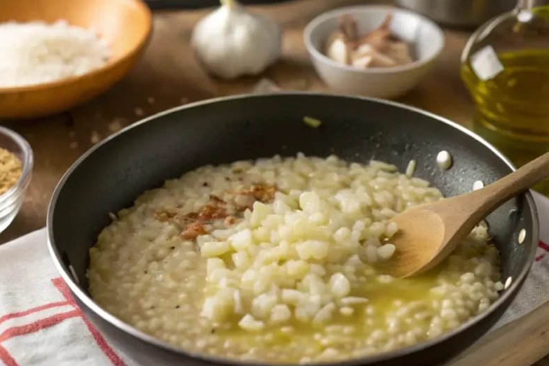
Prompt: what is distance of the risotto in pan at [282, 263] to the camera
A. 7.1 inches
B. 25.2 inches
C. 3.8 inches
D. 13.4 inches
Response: B

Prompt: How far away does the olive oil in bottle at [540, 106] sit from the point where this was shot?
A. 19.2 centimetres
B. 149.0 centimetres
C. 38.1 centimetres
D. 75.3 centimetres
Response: D

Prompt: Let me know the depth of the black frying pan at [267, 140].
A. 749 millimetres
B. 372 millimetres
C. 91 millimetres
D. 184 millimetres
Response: A

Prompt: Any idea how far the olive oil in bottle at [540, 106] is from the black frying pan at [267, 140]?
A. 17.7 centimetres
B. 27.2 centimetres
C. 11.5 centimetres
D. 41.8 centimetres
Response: A

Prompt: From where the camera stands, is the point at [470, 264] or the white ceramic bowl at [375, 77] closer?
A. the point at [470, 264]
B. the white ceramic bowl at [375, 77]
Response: A

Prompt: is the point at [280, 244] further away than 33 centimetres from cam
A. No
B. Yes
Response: B

